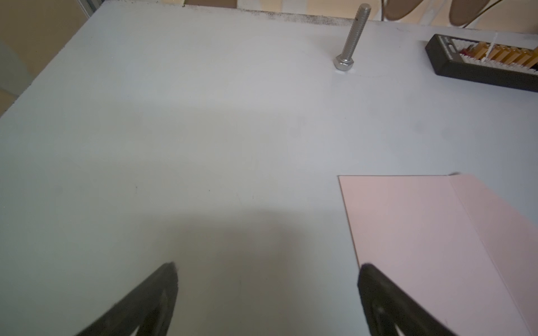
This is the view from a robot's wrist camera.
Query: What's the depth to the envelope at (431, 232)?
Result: 15.4 cm.
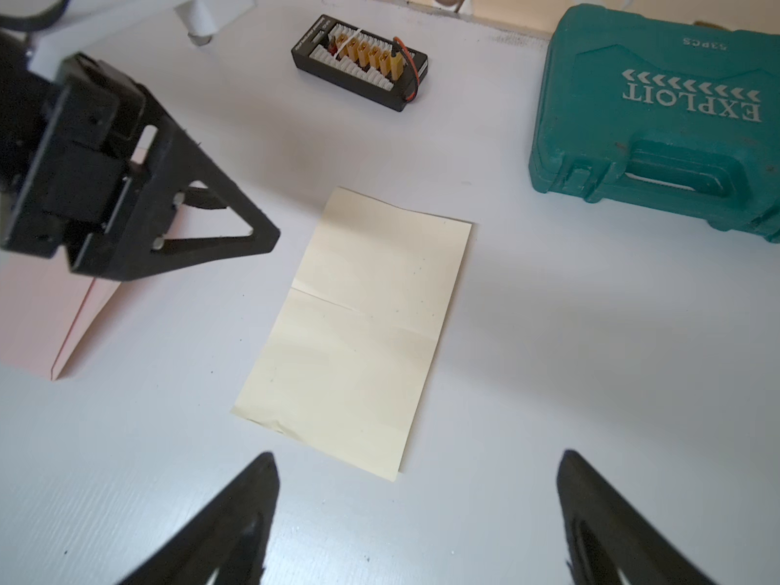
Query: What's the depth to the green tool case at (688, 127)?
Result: 27.5 cm.
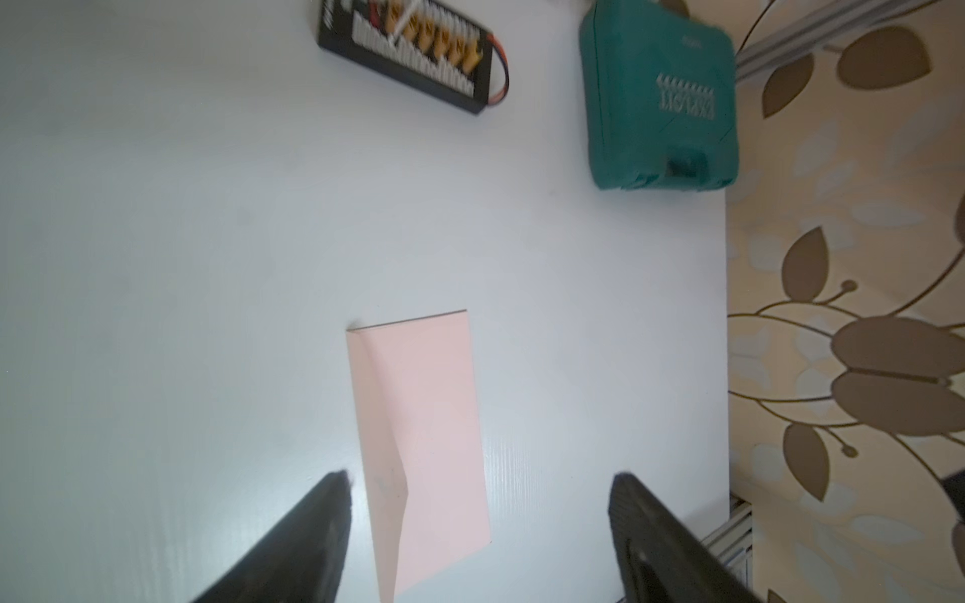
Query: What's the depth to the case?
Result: 37.7 cm.
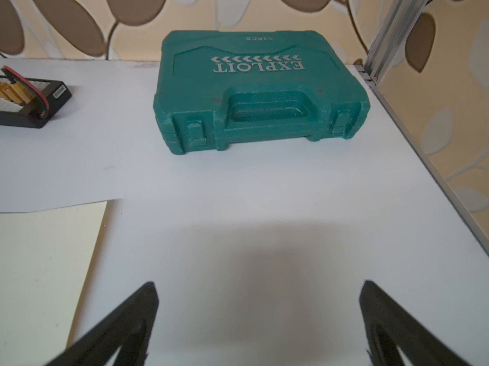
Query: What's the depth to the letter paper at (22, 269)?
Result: 15.9 cm.
